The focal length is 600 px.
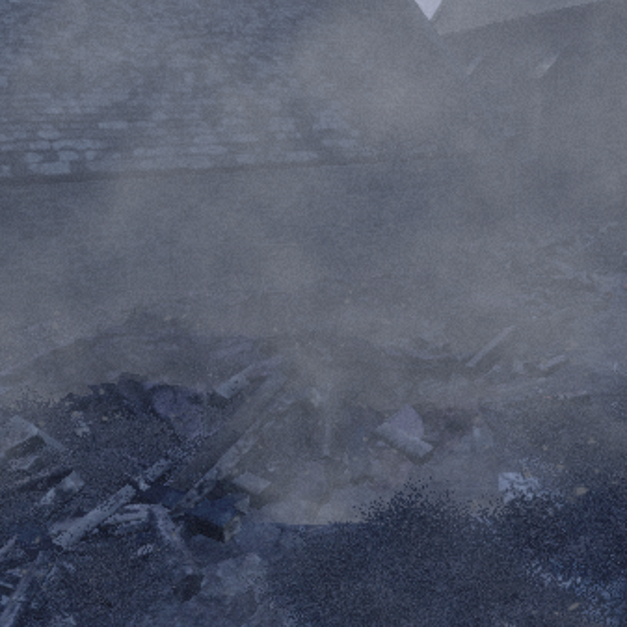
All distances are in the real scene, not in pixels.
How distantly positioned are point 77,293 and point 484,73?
1688 centimetres

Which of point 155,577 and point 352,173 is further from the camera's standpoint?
point 352,173

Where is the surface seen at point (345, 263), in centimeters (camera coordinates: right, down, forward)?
(89, -134, 1517)

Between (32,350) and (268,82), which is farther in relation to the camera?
(268,82)

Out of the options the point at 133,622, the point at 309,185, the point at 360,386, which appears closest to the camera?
the point at 133,622

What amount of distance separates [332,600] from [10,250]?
10.2 metres

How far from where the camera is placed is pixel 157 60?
14.5 metres

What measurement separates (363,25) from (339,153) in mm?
5845

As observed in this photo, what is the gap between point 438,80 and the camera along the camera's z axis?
656 inches

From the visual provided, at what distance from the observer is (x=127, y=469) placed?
7.13 metres

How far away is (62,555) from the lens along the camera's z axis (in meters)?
5.96

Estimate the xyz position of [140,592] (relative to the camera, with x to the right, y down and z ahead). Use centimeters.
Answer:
(-128, 213, 531)

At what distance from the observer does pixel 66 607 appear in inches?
206

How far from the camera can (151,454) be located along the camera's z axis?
7.17 metres

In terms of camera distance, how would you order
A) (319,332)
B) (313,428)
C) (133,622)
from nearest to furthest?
(133,622) < (313,428) < (319,332)

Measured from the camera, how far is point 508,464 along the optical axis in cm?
664

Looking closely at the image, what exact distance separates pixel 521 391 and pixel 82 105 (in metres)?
11.0

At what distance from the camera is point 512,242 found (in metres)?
16.5

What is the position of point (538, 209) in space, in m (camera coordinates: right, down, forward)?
(7.78, -3.60, 19.25)

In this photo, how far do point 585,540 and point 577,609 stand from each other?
0.71 metres

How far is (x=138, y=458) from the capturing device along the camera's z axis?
716cm

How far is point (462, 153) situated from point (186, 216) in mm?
7252

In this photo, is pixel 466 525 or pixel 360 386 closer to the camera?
pixel 466 525
